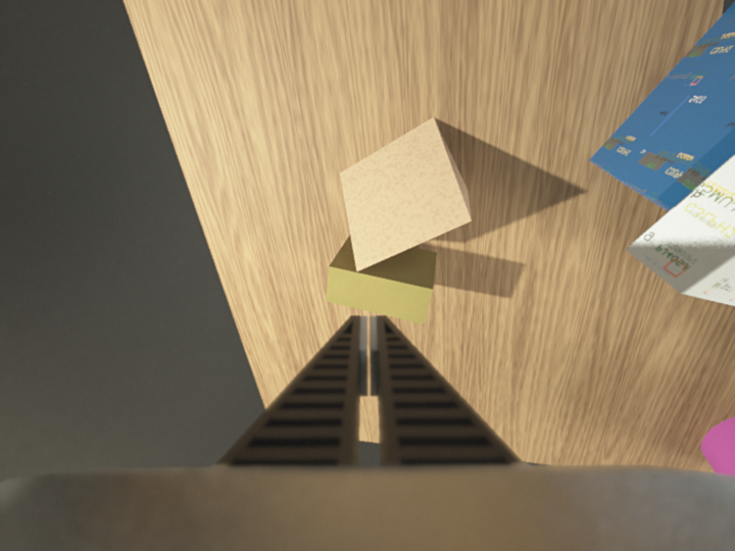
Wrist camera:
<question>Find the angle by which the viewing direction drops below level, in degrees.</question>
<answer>58°</answer>
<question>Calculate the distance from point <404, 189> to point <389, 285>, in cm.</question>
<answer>6.8 centimetres</answer>
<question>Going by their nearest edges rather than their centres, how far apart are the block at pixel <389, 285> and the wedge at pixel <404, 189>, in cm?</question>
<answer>0.5 centimetres</answer>
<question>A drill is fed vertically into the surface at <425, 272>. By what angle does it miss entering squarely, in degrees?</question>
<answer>90°</answer>
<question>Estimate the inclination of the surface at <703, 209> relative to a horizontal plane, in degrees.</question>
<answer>50°</answer>
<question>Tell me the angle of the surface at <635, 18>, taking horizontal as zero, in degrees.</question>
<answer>0°</answer>
